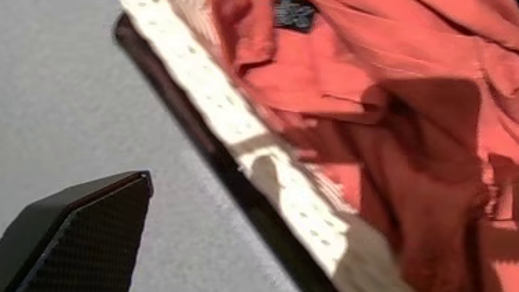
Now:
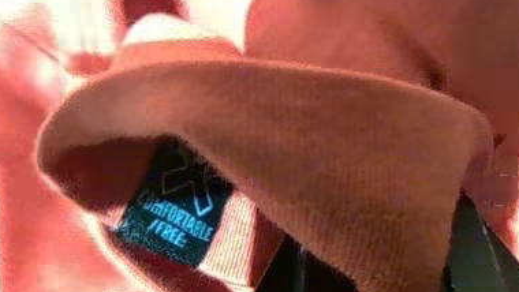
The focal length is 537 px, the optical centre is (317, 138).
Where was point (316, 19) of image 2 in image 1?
out of view
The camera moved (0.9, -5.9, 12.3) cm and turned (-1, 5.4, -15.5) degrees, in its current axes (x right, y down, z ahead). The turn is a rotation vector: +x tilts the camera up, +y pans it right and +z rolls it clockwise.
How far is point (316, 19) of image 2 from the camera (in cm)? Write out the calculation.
In image 1: out of view, so can't triangulate
Depth by eye ~ 10.3 cm
